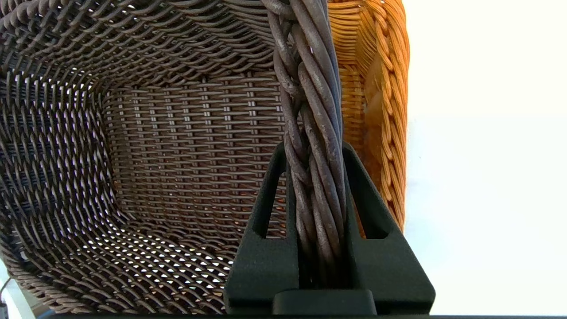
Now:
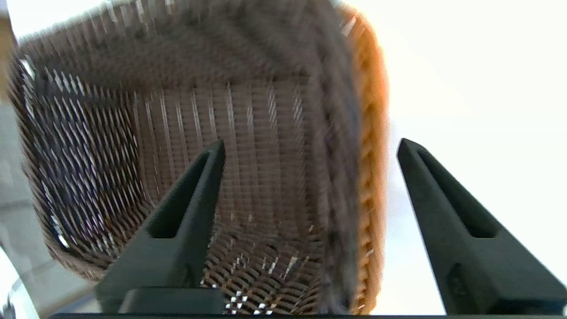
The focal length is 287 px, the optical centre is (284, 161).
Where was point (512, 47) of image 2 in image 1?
[517, 22]
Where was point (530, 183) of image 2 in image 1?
[531, 151]
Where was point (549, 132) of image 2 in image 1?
[550, 102]
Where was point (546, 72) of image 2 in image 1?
[549, 45]
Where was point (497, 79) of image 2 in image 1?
[502, 53]
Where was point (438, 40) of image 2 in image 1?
[446, 17]
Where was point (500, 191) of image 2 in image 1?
[503, 160]
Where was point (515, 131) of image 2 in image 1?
[518, 102]
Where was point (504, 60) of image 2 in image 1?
[509, 34]
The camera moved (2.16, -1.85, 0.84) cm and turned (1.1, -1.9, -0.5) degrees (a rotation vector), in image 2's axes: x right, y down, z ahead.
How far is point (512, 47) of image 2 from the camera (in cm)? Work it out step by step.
In image 1: (517, 22)
Lens distortion: small
Without the rotation = (517, 22) rotated by (-1.1, 1.9, 0.5) degrees = (532, 27)
Shift in x = 532 - 512 = 20 px
Pixels from centre = 532 - 284 = 248 px
Depth = (focal length × move right - pixels from centre × move ahead) / shift = (287 × 2.16 - 248 × 0.84) / 20 = (619.92 - 208.32) / 20 = 411.6 / 20 = 20.6 cm
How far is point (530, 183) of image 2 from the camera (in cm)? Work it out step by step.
In image 1: (531, 151)
Lens distortion: small
Without the rotation = (531, 151) rotated by (-1.1, 1.9, 0.5) degrees = (548, 159)
Shift in y = 159 - 183 = -24 px
Pixels from centre = 159 - 161 = -2 px
Depth = (focal length × move down - pixels from centre × move ahead) / shift = (287 × (-1.85) - (-2) × 0.84) / (-24) = (-530.95 - (-1.68)) / (-24) = -529.27 / (-24) = 22.1 cm
